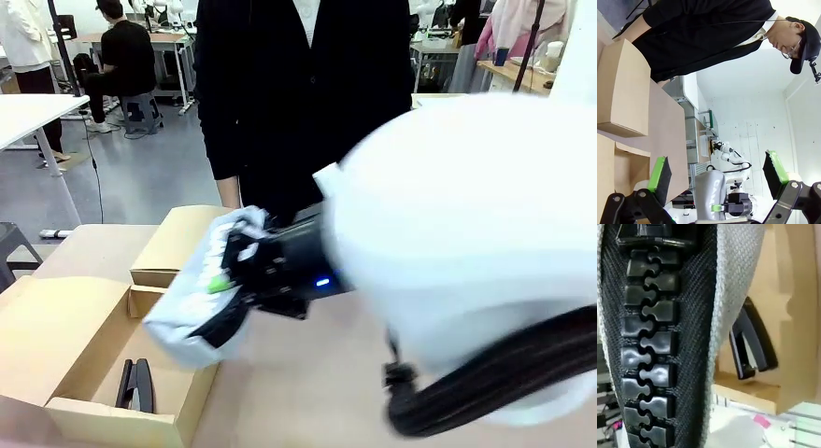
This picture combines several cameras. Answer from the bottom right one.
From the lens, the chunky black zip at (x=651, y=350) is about 7.2 cm away.
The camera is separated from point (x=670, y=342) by 7.0 cm.
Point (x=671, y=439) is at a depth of 7.2 cm.
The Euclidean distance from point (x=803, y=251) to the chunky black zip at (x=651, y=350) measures 30.6 cm.
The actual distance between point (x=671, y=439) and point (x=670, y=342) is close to 2.5 cm.
